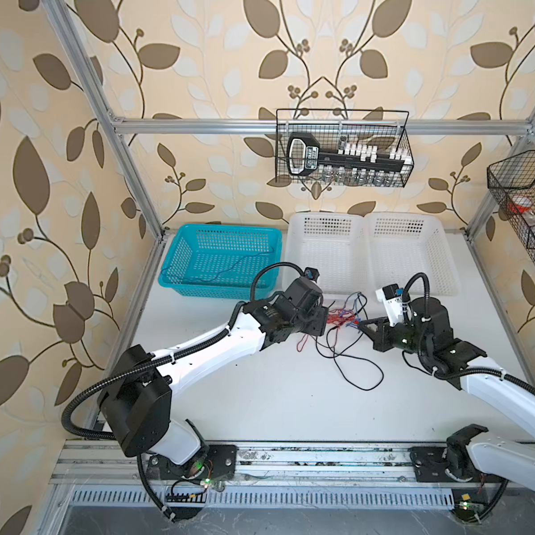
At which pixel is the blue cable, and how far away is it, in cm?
(242, 260), 114.3 cm
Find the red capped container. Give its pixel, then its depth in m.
(518, 204), 0.818 m
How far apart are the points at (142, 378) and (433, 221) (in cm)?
100.1
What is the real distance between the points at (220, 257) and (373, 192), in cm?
57.4
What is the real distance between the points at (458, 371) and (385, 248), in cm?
64.8
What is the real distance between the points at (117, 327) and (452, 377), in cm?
93.3
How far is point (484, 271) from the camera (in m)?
1.164
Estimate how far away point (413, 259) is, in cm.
114.3
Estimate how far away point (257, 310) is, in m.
0.591
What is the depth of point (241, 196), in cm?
114.4
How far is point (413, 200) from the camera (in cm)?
114.9
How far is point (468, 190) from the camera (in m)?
1.109
